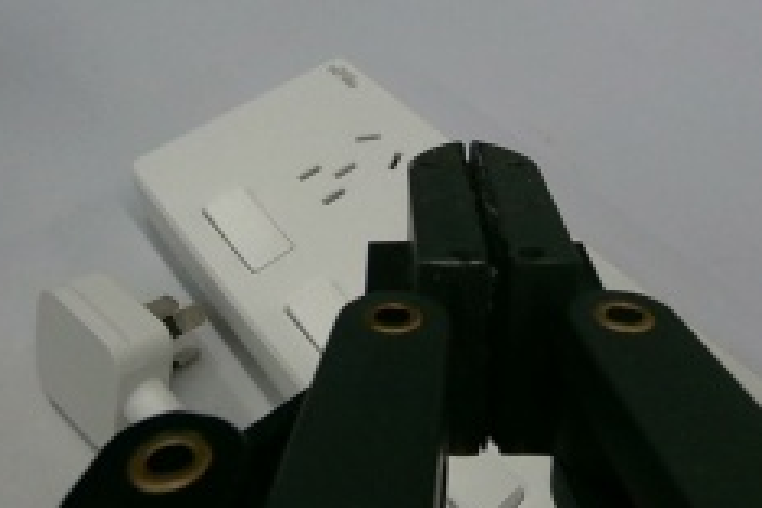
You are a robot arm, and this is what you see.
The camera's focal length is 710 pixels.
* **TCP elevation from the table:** 9.9 centimeters
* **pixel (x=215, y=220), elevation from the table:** 2.6 centimeters
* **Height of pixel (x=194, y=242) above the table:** 2.4 centimeters
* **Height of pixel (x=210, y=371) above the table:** 0.0 centimeters
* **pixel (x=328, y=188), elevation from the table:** 2.5 centimeters
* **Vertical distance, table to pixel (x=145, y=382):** 2.5 centimeters
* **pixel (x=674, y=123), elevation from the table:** 0.0 centimeters
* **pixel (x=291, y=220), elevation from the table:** 2.4 centimeters
